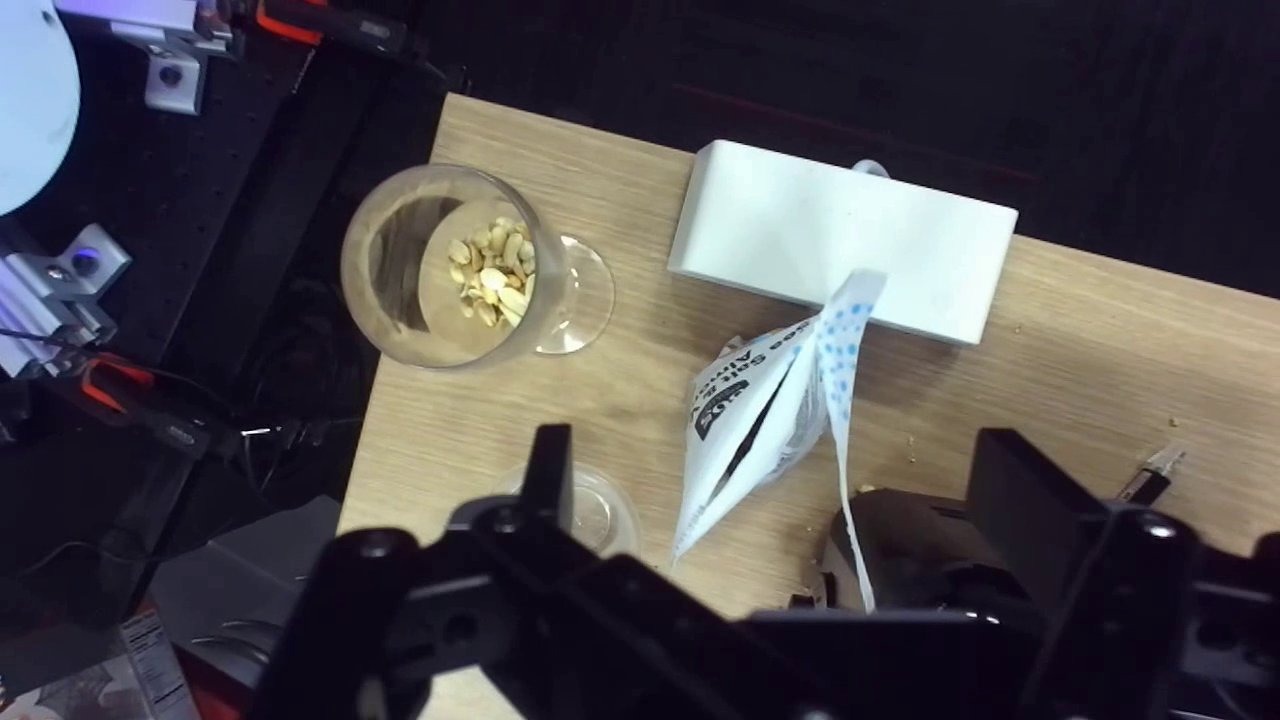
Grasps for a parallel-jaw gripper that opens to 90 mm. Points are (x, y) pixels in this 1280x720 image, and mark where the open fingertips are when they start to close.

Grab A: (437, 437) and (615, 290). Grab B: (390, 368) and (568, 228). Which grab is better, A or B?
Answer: B

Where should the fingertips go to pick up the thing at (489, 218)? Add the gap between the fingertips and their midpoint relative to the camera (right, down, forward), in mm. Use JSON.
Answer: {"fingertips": [[478, 160], [499, 384]], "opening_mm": 90, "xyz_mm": [-61, -36, 294]}

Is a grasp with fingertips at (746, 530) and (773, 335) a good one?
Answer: No

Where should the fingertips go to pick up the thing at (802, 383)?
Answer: [[664, 412], [877, 419]]

